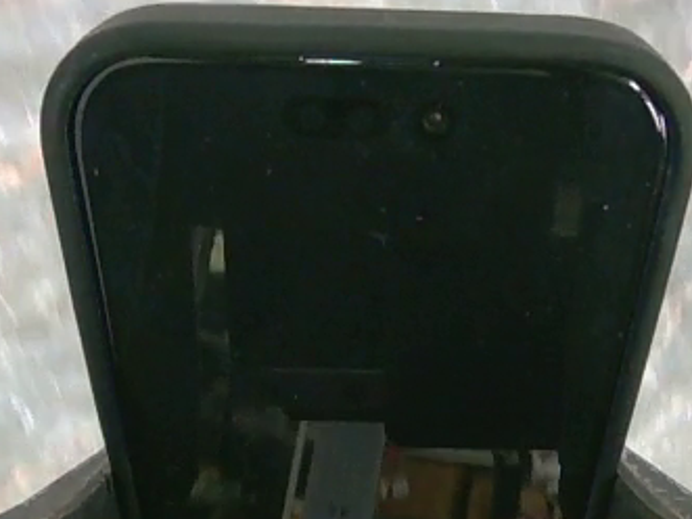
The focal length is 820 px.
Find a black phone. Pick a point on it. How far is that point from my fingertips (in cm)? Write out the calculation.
Where the fingertips would meet: at (368, 451), depth ≈ 14.9 cm
Black phone: at (368, 239), depth ≈ 9.7 cm
Forward = object depth - fingertip depth = 9.7 - 14.9 = -5.2 cm
Right of the fingertips ≈ 0.1 cm
Down from the fingertips ≈ -3.1 cm
Total distance = sqrt(forward^2 + right^2 + down^2) = sqrt((-5.2)^2 + 0.1^2 + (-3.1)^2) = 6.1 cm
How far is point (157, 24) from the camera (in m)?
0.09
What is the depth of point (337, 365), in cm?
10.7
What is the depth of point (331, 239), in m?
0.10
